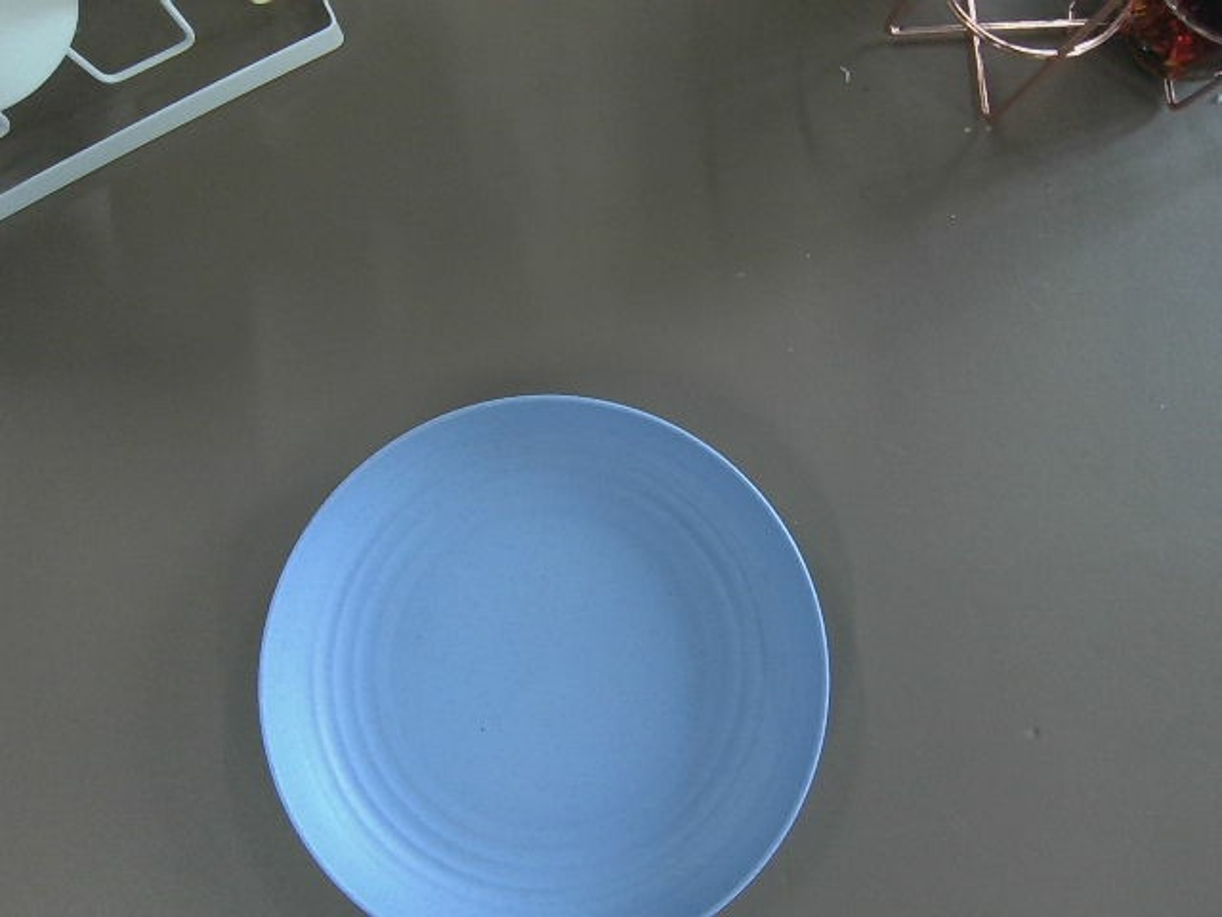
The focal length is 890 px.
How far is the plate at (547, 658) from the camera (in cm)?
35.5
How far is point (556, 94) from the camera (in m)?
0.395
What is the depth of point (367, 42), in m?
0.393
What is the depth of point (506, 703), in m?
0.373
